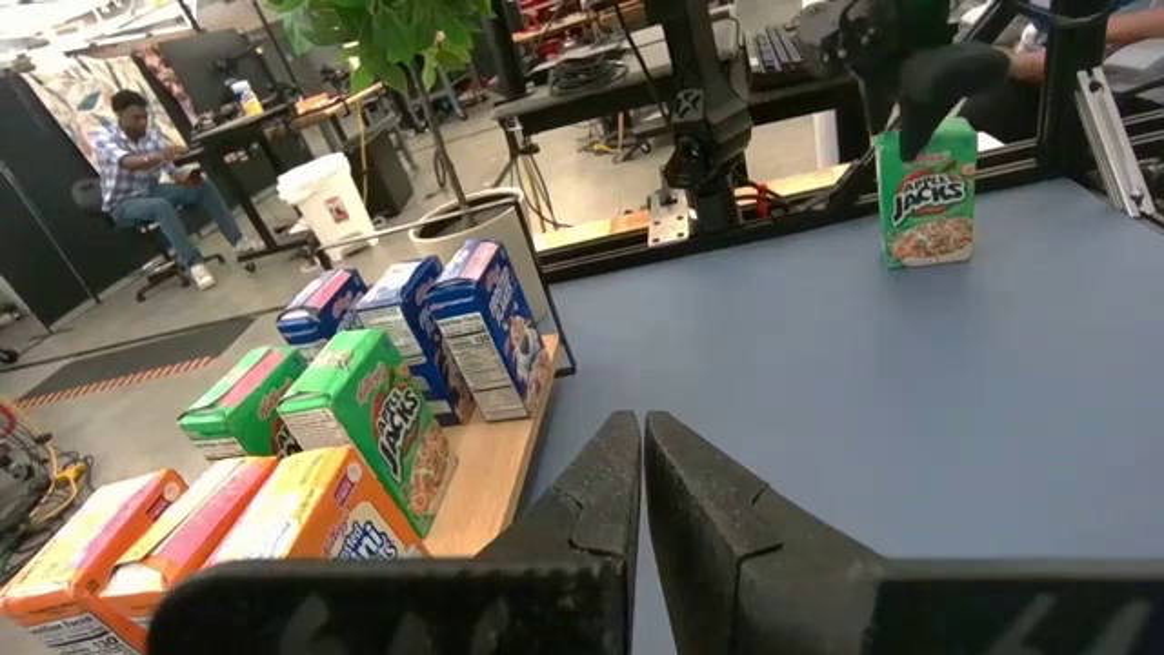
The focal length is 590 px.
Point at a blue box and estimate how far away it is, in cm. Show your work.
Pixel: (479, 308)
Endpoints: (456, 254), (526, 415)
Size in the image = √((526 - 456)² + (415 - 254)²) = 176 px
Actual size ≈ 13.2 cm
Depth = focal length × actual size / size in the image = 590 × 13.2 / 176 = 44.2 cm
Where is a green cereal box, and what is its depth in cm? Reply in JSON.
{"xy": [928, 184], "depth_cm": 50.9}
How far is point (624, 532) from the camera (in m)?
0.063
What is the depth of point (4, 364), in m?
3.821
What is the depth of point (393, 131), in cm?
459.5
